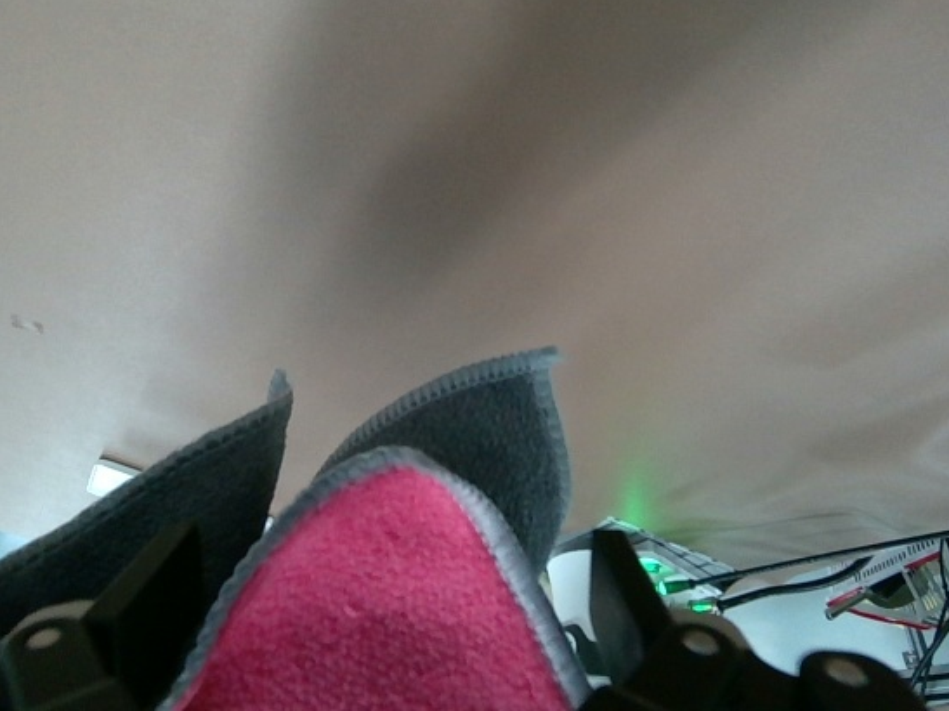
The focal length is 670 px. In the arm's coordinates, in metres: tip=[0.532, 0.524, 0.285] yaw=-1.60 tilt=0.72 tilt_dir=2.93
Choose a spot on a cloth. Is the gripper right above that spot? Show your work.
Cloth: at (389, 607)
Going straight down, the gripper lands at: (400, 541)
Gap right in the image ≈ 0.000 m
Gap up in the image ≈ 0.003 m
Image right, in the arm's axes = (cos(yaw), sin(yaw)) = (cos(-1.60), sin(-1.60)) = (-0.029, -1.000)
Image up, in the arm's axes = (-sin(yaw), cos(yaw)) = (1.000, -0.029)
Move = gap right × image right + gap up × image up = 0.000 × (-0.029, -1.000) + 0.003 × (1.000, -0.029) = (0.003, 0.000) m
Goal = tip + move = (0.532, 0.524) + (0.003, 0.000) = (0.535, 0.524) m
Distance to move = √(0.003² + 0.000²) = 0.003 m
Lined up (within 0.02 m)? 0.003 < 0.02, so yes
